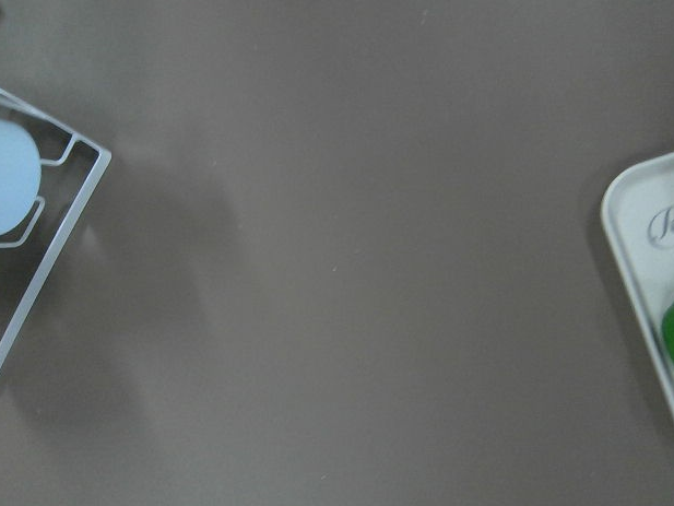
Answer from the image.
Let me check the distance from the spot at pixel column 260, row 128 to the spot at pixel column 373, row 190.
A) 0.704 m
B) 0.363 m
C) 0.097 m
D) 0.188 m
-> C)
Between the spot at pixel column 331, row 134 and the spot at pixel column 517, row 248, what's the distance?
A) 0.045 m
B) 0.294 m
C) 0.158 m
D) 0.085 m
-> C)
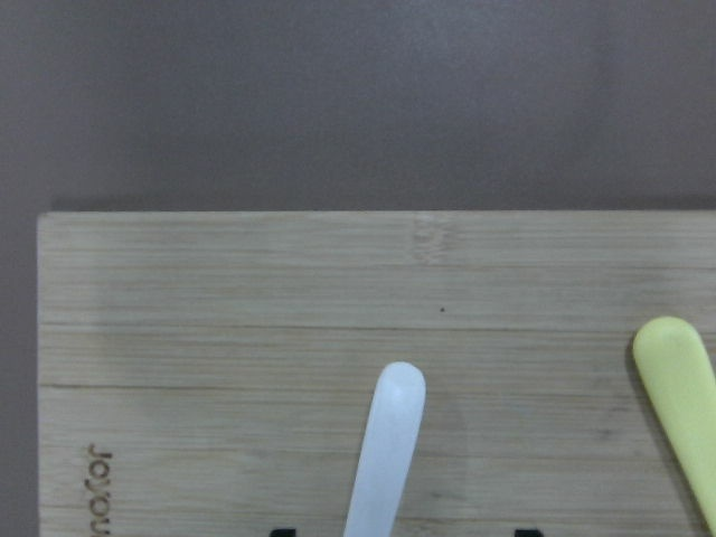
Let me check the distance from the spot at pixel column 423, row 503 to the spot at pixel column 152, row 464.
A) 0.098 m
B) 0.046 m
-> A)
Between the spot at pixel column 216, row 59 and the spot at pixel column 592, row 66, what's the distance?
A) 0.216 m
B) 0.327 m
C) 0.495 m
D) 0.143 m
-> D)
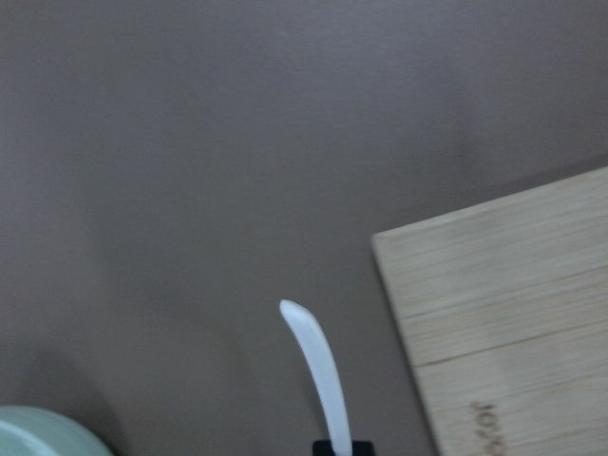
Let me check the distance from the spot at pixel column 517, row 279 to the spot at pixel column 575, row 192.
A) 0.102 m
B) 0.223 m
C) 0.488 m
D) 0.047 m
-> D)
Between the spot at pixel column 488, row 377 and the spot at pixel column 496, row 164, what's the distance?
A) 0.234 m
B) 0.101 m
C) 0.356 m
D) 0.154 m
-> B)
